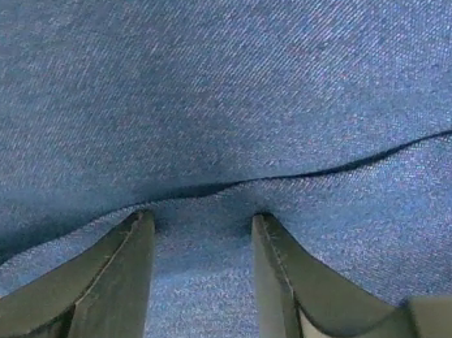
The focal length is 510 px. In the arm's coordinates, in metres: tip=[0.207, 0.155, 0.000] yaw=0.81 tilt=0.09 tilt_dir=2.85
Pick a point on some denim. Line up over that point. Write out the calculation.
Denim: pixel (369, 46)
Going straight down, the gripper lands at: (201, 218)
Gap right in the image ≈ 0.039 m
Gap up in the image ≈ 0.056 m
Image right, in the arm's axes = (cos(yaw), sin(yaw)) = (cos(0.81), sin(0.81)) = (0.689, 0.724)
Image up, in the arm's axes = (-sin(yaw), cos(yaw)) = (-0.724, 0.689)
Move = gap right · image right + gap up · image up = 0.039 · (0.689, 0.724) + 0.056 · (-0.724, 0.689) = (-0.014, 0.067) m
Goal = tip + move = (0.207, 0.155) + (-0.014, 0.067) = (0.193, 0.222) m
Distance to move = √((-0.014)² + 0.067²) = 0.068 m
Already lined up (within 0.02 m)? 0.068 ≥ 0.02, so no
